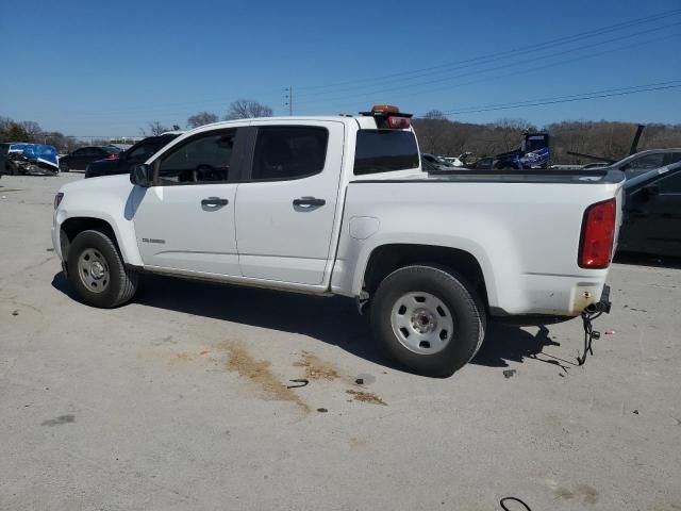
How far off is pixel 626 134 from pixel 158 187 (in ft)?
211

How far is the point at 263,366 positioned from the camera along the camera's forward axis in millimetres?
4383

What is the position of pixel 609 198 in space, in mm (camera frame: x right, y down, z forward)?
(1675, -355, 3482)

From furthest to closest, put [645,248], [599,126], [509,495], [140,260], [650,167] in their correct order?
[599,126], [650,167], [645,248], [140,260], [509,495]

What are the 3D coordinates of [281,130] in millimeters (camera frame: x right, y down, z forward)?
(-500, -1060, 4734)

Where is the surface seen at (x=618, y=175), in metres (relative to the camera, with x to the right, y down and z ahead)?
(2.03, -0.59, 4.07)

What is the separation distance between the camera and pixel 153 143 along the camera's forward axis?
12.7 m

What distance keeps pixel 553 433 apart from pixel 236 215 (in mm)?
2943

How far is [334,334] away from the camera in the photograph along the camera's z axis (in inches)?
202

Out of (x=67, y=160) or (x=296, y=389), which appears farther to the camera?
(x=67, y=160)

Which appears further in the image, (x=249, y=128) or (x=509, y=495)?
(x=249, y=128)

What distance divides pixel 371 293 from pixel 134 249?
2480 millimetres

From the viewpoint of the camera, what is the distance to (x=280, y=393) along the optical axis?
392 centimetres

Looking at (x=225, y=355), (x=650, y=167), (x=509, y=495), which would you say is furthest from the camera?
(x=650, y=167)

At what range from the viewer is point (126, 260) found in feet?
18.0

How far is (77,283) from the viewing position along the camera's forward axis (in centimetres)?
582

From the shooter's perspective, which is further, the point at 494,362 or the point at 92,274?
the point at 92,274

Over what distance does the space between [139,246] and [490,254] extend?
338 cm

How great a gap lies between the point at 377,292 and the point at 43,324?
3284 mm

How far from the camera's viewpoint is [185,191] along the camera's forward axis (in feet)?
16.7

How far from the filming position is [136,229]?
540 centimetres

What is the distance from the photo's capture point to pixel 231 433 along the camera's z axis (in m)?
3.36

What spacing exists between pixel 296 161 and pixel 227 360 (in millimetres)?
1714
